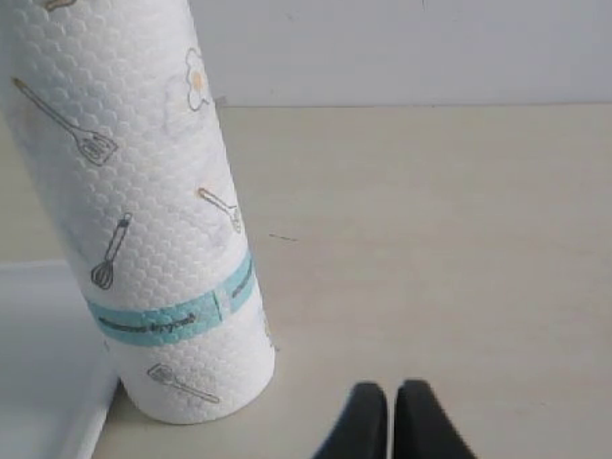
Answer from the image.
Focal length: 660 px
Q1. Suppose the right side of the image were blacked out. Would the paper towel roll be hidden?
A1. no

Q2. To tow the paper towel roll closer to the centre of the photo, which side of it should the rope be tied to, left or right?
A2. right

